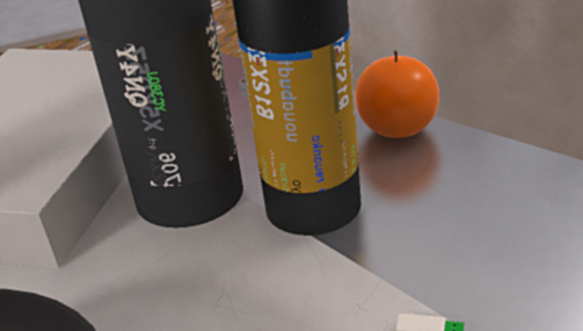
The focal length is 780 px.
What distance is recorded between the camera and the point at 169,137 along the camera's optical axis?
22.23 inches

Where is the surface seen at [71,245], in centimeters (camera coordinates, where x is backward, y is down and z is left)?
(-59.9, 6.0, 16.5)

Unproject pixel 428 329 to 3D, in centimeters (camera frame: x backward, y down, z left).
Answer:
(-48.2, 10.3, -8.6)

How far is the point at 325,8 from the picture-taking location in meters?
0.492

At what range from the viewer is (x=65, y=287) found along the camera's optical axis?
0.567m

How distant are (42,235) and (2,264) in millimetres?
54

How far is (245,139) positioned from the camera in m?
0.709

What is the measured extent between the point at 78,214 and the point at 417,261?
0.854 ft

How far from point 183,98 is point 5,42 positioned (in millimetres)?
1655

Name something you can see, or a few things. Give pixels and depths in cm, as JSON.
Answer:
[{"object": "box", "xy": [0, 166], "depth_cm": 61.3}, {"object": "plug", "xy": [428, 328], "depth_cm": 48.3}]

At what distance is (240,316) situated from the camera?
0.522 m

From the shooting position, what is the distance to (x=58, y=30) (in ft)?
6.828

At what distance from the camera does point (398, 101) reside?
0.642 m

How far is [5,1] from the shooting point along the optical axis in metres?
2.287
